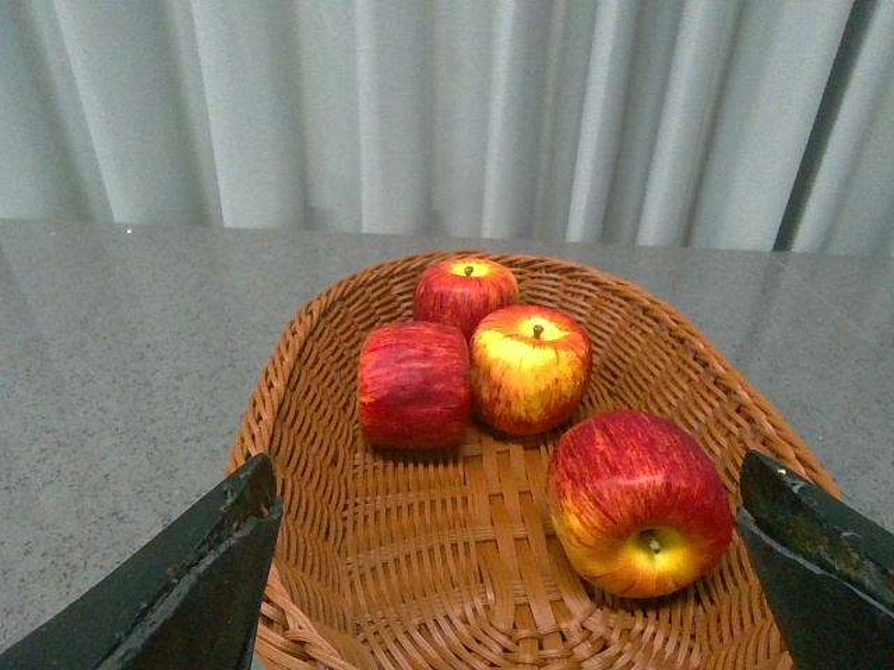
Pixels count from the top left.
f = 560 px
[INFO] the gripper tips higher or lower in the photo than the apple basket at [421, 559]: higher
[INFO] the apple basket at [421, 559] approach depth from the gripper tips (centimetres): 8.9
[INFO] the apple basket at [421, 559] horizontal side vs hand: left
